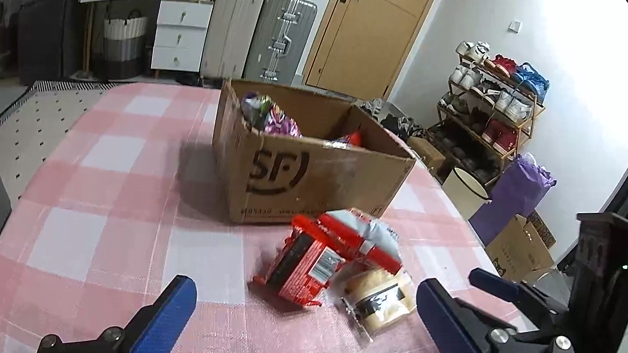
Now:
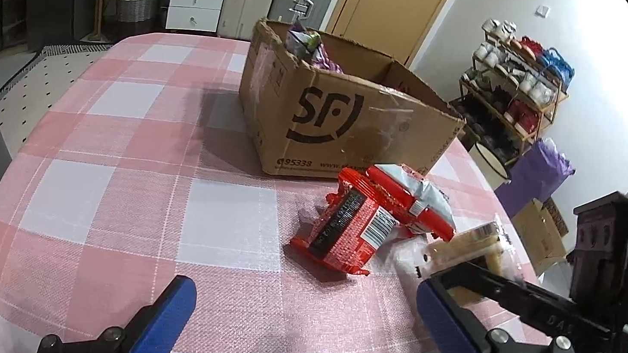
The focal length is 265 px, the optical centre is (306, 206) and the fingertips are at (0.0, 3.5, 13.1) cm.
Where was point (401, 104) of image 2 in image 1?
[345, 154]
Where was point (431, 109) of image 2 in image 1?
[376, 154]
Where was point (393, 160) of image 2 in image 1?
[345, 204]
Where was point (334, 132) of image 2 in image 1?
[287, 184]
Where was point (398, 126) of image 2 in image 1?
[345, 174]
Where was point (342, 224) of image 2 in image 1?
[293, 264]
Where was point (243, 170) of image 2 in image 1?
[214, 218]
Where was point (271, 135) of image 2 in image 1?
[233, 190]
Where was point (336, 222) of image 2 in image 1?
[288, 262]
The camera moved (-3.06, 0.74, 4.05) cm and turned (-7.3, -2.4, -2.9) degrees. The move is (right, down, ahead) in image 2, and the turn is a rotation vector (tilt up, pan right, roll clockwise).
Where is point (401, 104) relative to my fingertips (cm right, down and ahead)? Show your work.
Match in image 1: (345, 154)
Lens distortion: too large to triangulate
Depth by eye: about 21.9 cm
Right of the camera: about 8.7 cm
Down from the camera: about -9.4 cm
From the fingertips = (right, down, depth) - fingertips = (8.7, -9.4, 21.9) - (0.0, 3.5, 13.1) = (8.7, -12.9, 8.8) cm
Is that point where the fingertips would close? no
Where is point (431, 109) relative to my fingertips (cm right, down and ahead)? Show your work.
Match in image 1: (376, 154)
Lens distortion: too large to triangulate
Depth by eye: about 23.1 cm
Right of the camera: about 12.4 cm
Down from the camera: about -9.7 cm
From the fingertips = (right, down, depth) - fingertips = (12.4, -9.7, 23.1) - (0.0, 3.5, 13.1) = (12.4, -13.2, 10.0) cm
Is that point where the fingertips would close? no
